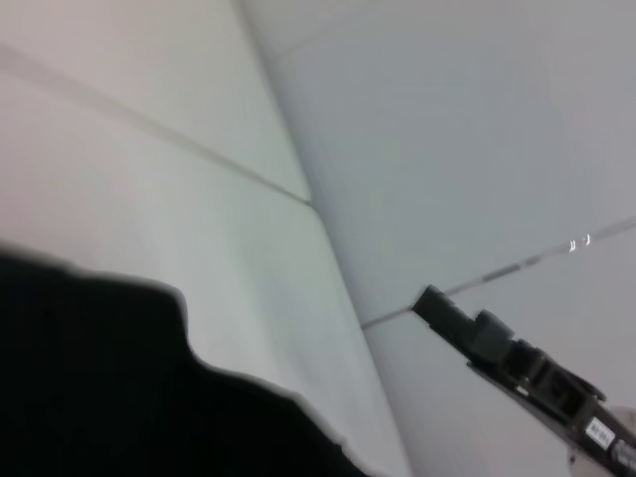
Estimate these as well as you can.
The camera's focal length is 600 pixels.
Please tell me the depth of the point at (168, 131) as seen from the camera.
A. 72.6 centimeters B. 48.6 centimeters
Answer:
B
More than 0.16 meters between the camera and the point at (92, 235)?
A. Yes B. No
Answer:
A
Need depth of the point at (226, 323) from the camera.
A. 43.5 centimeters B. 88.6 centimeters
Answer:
A
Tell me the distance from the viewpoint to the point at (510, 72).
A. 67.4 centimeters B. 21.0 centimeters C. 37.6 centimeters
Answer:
A
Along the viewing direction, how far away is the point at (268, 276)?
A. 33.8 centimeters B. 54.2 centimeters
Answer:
B
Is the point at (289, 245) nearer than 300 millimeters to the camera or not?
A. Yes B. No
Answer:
B
